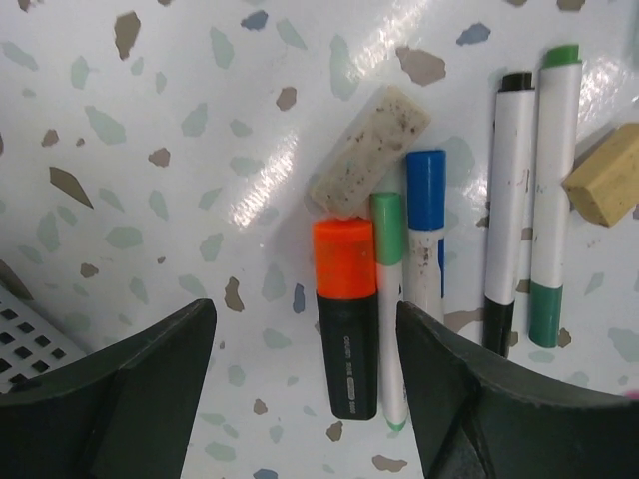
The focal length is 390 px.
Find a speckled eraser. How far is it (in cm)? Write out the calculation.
Position in the image: (395, 124)
Edge pixels: (325, 209), (411, 101)
Apparent span = sqrt((411 - 325)^2 + (209 - 101)^2) = 138 px
Actual span ≈ 5.4 cm
Depth = focal length * actual span / apparent span = 390 * 5.4 / 138 = 15.3 cm
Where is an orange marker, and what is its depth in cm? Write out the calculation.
Position in the image: (344, 244)
Edge pixels: (320, 321), (378, 318)
Apparent span = sqrt((378 - 320)^2 + (321 - 318)^2) = 58 px
Actual span ≈ 2.6 cm
Depth = focal length * actual span / apparent span = 390 * 2.6 / 58 = 17.5 cm
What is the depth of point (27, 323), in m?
0.20
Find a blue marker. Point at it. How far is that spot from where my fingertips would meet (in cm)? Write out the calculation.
Where the fingertips would meet: pixel (304, 307), depth ≈ 14.8 cm
Blue marker: pixel (424, 165), depth ≈ 15.0 cm
Ahead = object depth - fingertip depth = 15.0 - 14.8 = 0.2 cm
Right of the fingertips ≈ 4.6 cm
Down from the fingertips ≈ -5.4 cm
Straight-line distance = sqrt(ahead^2 + right^2 + down^2) = sqrt(0.2^2 + 4.6^2 + (-5.4)^2) = 7.1 cm
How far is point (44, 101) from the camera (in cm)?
17.8
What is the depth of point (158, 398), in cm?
9.6
